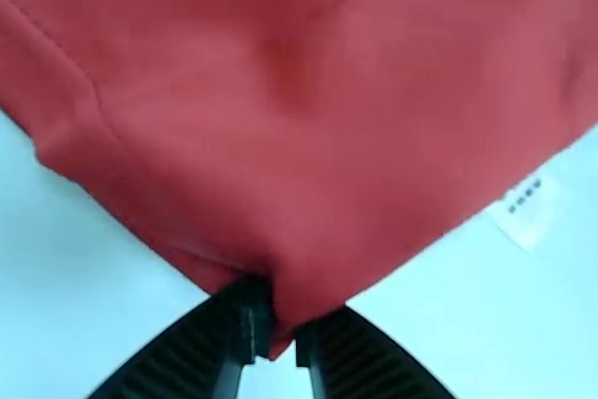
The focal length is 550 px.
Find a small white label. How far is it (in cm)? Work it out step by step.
Position in the image: (523, 209)
Edges: (504, 234), (557, 181)
Apparent size = sqrt((557 - 504)^2 + (234 - 181)^2) = 75 px
Actual size ≈ 1.9 cm
Depth = focal length * actual size / apparent size = 550 * 1.9 / 75 = 13.9 cm
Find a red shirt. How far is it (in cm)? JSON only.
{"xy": [332, 80], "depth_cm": 12.3}
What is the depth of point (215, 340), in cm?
10.8
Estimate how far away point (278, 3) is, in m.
0.119
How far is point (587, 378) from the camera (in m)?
0.176
